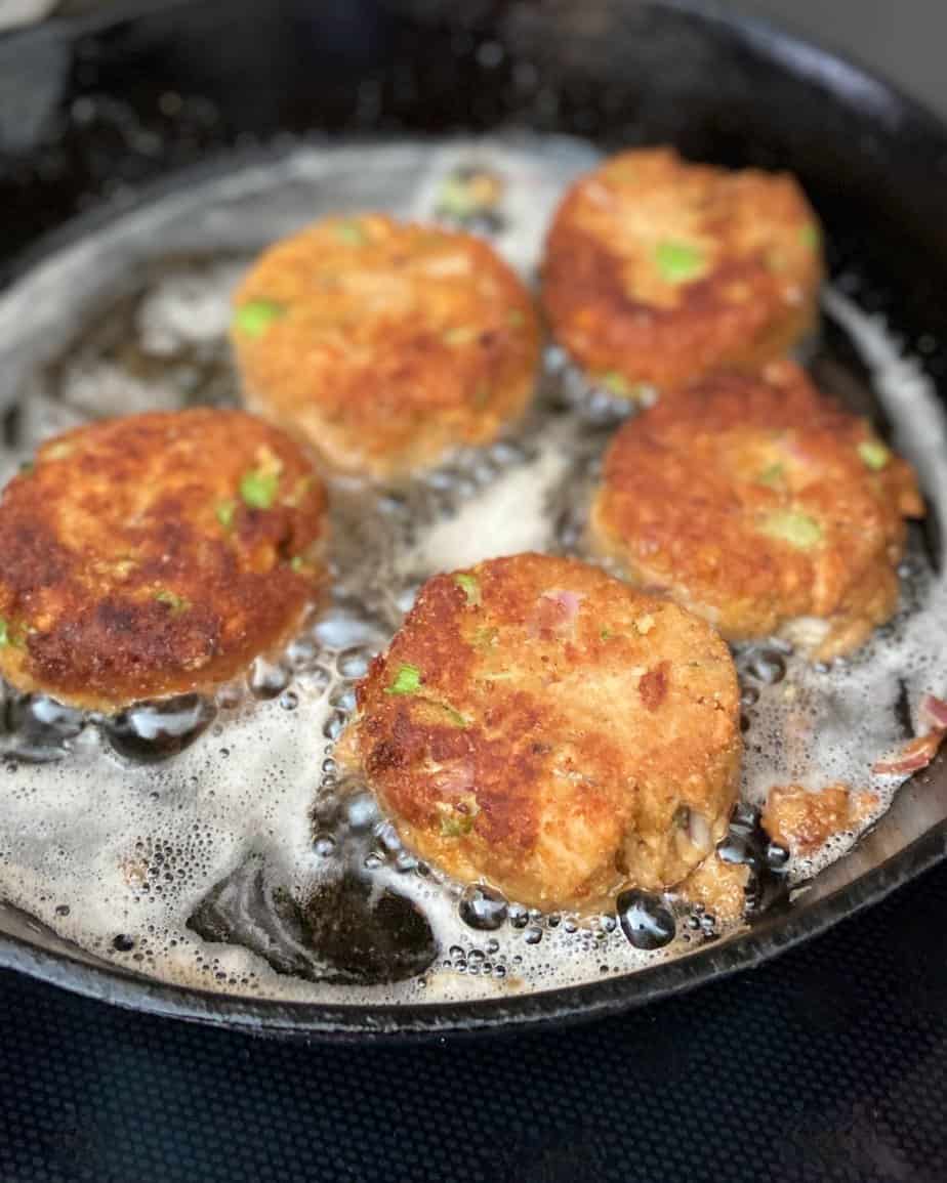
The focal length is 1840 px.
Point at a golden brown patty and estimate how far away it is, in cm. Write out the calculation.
Position in the image: (550, 732)
Endpoints: (359, 686), (735, 778)
Size in the image = sqrt((735 - 359)^2 + (778 - 686)^2) = 387 px
Real size: about 7.2 cm
Distance = focal length * real size / size in the image = 1840 * 7.2 / 387 = 34.2 cm
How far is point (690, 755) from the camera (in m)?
0.34
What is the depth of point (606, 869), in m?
0.33
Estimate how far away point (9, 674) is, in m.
0.37
